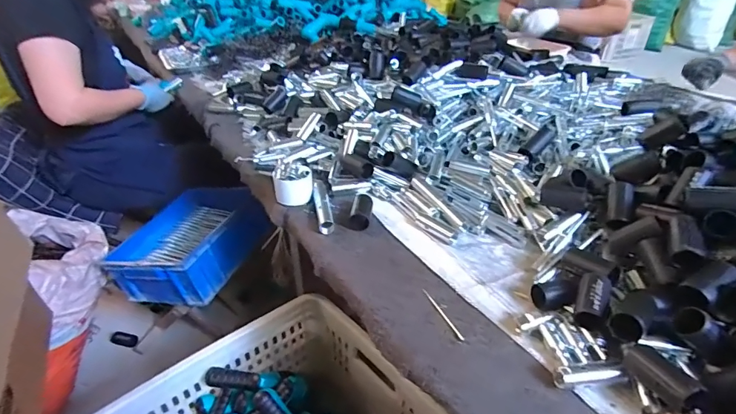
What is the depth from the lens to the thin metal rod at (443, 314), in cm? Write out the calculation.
Edge pixels: (424, 289), (463, 341)
Physical size across the line of sight: about 8.1 cm
Apparent size = sqrt((463 - 424)^2 + (341 - 289)^2) = 65 px
Focal length: about 420 px
Distance = focal length * physical size / apparent size = 420 * 8.1 / 65 = 52.3 cm
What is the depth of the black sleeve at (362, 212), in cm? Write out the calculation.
Edge pixels: (365, 193), (356, 230)
Physical size across the line of sight: about 6.1 cm
Apparent size = sqrt((365 - 356)^2 + (230 - 193)^2) = 38 px
Distance = focal length * physical size / apparent size = 420 * 6.1 / 38 = 67.4 cm
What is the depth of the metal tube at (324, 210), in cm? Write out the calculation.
Edge pixels: (316, 179), (327, 234)
Physical size across the line of sight: about 9.5 cm
Apparent size = sqrt((327 - 316)^2 + (234 - 179)^2) = 56 px
Distance = focal length * physical size / apparent size = 420 * 9.5 / 56 = 71.2 cm
